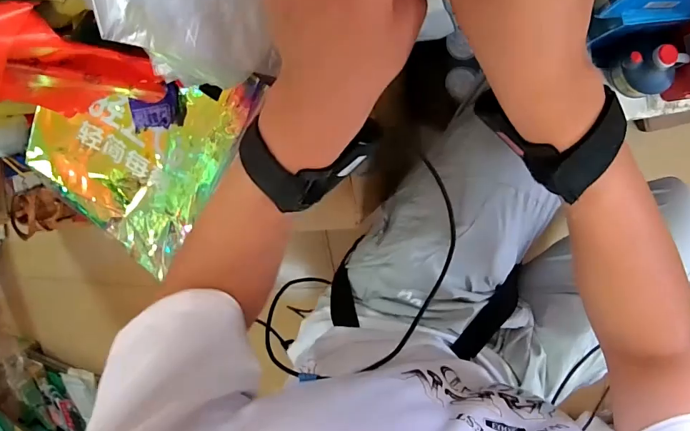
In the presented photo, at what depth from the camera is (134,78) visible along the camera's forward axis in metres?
0.406

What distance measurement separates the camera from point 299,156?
253 millimetres

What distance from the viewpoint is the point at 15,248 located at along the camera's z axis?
1709 mm

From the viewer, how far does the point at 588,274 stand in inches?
9.70

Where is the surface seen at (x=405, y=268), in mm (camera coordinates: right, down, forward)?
(66, 59, 481)

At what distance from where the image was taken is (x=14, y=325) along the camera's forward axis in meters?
1.629

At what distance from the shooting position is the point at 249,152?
26.9cm

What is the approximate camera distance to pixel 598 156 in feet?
0.655

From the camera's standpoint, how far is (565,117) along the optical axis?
0.194 m

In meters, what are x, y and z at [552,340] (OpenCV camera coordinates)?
(0.241, 0.155, 0.468)

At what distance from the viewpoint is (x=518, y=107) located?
203 millimetres
